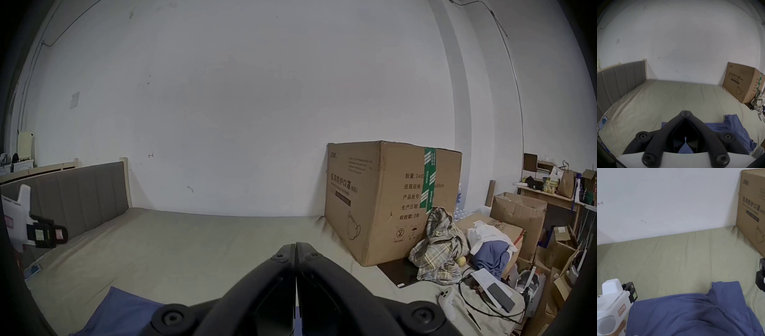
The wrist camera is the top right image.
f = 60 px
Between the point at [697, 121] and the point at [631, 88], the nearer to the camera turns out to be the point at [697, 121].
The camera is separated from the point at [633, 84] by 72.1 cm.
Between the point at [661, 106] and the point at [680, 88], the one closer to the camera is the point at [661, 106].
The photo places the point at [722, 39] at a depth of 74.7 cm.
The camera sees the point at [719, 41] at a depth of 77.4 cm.
